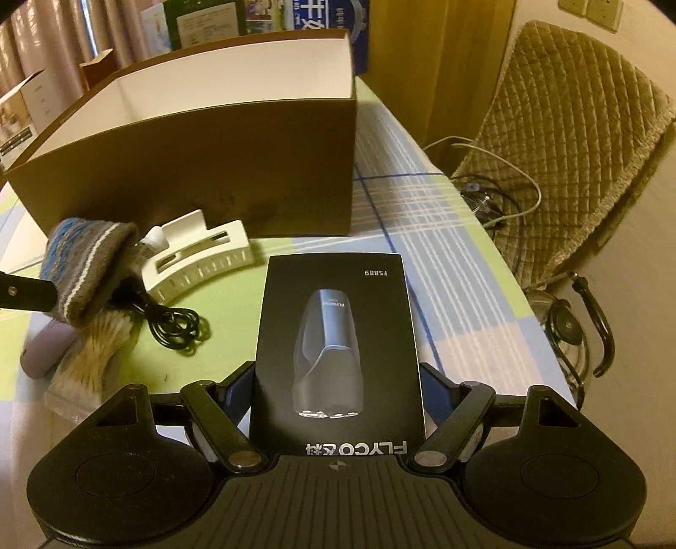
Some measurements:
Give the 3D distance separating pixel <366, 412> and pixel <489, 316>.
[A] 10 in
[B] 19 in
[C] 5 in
C
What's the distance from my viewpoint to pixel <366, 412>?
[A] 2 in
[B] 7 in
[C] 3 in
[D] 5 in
D
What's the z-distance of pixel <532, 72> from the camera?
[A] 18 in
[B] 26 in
A
